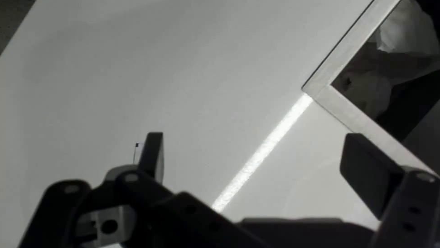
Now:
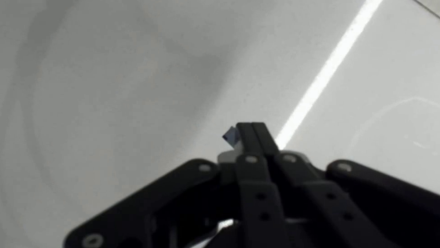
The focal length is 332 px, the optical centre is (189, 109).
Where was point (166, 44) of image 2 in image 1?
[140, 112]
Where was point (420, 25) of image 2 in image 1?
[322, 121]
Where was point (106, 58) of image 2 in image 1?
[95, 116]
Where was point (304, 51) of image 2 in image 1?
[239, 128]
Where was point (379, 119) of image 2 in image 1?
[289, 182]
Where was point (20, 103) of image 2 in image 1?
[27, 140]
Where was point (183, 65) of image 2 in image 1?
[151, 128]
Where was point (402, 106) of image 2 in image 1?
[306, 175]
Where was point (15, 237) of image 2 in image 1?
[4, 239]
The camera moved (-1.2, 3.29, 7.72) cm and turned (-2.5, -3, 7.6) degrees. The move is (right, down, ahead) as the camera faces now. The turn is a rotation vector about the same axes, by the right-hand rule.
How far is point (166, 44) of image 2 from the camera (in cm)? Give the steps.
Match in image 1: (140, 112)
Lens distortion: small
Without the rotation = (140, 112) rotated by (2.5, 3, -7.6) degrees = (157, 103)
Shift in y = 103 - 44 = 59 px
Pixels from centre = 103 - 109 = -6 px
Depth = (focal length · move down - pixels from centre · move ahead) / shift = (332 · 3.29 - (-6) · 7.72) / 59 = (1092.28 - (-46.32)) / 59 = 1138.6 / 59 = 19.3 cm
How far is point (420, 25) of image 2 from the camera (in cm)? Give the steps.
Match in image 1: (322, 121)
Lens distortion: small
Without the rotation = (322, 121) rotated by (2.5, 3, -7.6) degrees = (342, 87)
Shift in x = 342 - 420 = -78 px
Pixels from centre = 342 - 189 = 153 px
Depth = (focal length · move right - pixels from centre · move ahead) / shift = (332 · (-1.2) - 153 · 7.72) / (-78) = (-398.4 - 1181.16) / (-78) = -1579.56 / (-78) = 20.3 cm
